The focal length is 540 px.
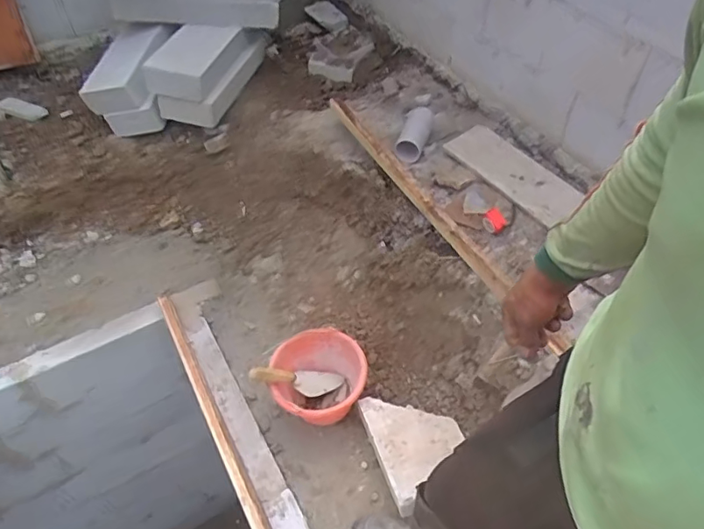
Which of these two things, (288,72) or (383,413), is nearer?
(383,413)

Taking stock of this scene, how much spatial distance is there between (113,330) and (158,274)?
230 millimetres

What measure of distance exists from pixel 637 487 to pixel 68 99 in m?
2.173

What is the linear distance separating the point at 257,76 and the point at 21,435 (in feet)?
4.939

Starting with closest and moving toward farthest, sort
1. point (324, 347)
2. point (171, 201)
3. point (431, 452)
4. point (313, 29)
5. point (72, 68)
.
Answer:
point (431, 452) → point (324, 347) → point (171, 201) → point (72, 68) → point (313, 29)

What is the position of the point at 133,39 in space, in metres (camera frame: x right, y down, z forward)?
(-0.825, -0.848, 2.050)

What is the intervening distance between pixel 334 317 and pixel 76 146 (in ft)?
3.611

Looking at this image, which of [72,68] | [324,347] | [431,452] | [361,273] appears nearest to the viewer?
[431,452]

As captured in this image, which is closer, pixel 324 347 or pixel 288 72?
pixel 324 347

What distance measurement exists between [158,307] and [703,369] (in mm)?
1529

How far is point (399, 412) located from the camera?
130.0cm

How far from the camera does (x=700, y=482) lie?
291 mm

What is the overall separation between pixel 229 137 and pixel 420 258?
901 mm

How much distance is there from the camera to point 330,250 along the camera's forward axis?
70.59 inches

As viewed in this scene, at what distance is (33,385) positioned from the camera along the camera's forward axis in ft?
4.975

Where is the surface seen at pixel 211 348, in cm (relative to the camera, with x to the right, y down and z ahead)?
(-39.0, 23.2, 150.6)

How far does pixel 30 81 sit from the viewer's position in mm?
2075

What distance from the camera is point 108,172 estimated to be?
6.176ft

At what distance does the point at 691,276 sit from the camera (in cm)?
26.6

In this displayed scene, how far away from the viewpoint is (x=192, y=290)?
1.674m

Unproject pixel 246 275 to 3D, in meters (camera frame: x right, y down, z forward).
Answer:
(-0.344, 0.036, 1.772)

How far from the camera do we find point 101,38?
2250 millimetres
